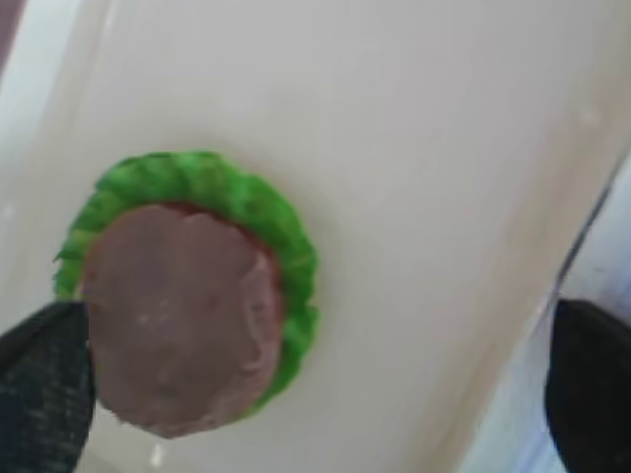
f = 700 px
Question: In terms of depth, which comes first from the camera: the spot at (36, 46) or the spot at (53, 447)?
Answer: the spot at (53, 447)

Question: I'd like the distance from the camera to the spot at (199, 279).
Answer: approximately 0.264 metres

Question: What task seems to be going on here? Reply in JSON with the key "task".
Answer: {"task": "assembling a sandwich or burger"}

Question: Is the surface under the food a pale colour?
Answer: Yes, the surface under the food is pale.

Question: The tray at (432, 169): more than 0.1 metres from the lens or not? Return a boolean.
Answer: true

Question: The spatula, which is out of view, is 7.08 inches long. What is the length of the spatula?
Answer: The spatula is 7.08 inches long.

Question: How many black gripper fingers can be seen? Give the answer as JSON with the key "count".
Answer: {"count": 2}

